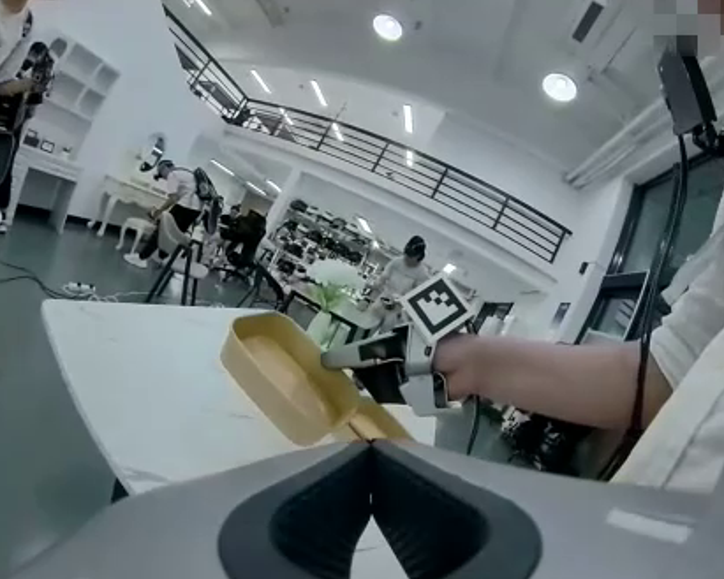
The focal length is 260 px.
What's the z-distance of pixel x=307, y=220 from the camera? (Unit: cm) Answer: It's about 505.1 centimetres away.
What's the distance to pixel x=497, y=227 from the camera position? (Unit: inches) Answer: About 171.4 inches from the camera.
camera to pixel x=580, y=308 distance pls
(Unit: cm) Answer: Looks like 304.2 centimetres.
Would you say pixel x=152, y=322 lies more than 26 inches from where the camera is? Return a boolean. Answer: False
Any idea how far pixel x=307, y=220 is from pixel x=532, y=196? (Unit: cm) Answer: Somewhere around 421.3 centimetres.
